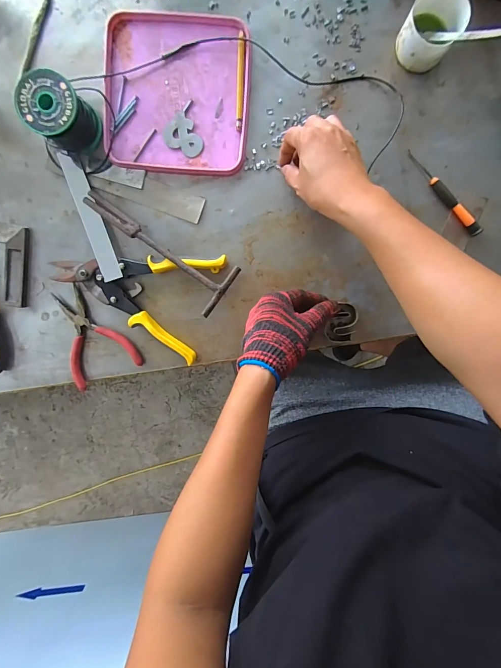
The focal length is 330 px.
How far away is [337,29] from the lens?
42.1 centimetres

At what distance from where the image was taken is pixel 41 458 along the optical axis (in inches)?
52.94

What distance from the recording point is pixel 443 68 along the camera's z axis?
0.422 meters

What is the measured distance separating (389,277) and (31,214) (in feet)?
1.577

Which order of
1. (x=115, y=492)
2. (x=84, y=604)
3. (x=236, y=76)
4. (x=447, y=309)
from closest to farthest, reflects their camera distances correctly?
(x=447, y=309)
(x=236, y=76)
(x=115, y=492)
(x=84, y=604)

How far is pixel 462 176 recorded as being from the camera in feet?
1.455

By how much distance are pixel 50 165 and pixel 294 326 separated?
1.301 feet

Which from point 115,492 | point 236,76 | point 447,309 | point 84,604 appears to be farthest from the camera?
point 84,604

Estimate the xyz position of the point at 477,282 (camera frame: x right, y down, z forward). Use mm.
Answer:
(192, -44, 277)

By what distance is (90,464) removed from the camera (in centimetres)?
135.5

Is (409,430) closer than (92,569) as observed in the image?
Yes

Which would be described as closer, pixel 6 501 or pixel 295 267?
pixel 295 267

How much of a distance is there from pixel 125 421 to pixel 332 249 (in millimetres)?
1146

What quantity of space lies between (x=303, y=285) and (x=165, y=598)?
1.231ft

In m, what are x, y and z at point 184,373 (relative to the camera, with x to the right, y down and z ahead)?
(-0.249, 0.148, 1.281)

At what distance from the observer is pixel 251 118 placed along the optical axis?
0.444 meters

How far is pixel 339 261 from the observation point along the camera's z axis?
46.5 centimetres

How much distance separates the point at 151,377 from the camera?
128.9cm

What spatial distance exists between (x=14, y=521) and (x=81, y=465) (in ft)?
1.279

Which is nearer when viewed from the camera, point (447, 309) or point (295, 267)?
point (447, 309)

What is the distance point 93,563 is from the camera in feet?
5.322

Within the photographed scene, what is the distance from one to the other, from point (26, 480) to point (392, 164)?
5.364 feet

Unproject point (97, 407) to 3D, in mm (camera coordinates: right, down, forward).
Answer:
(-596, 285, 1325)
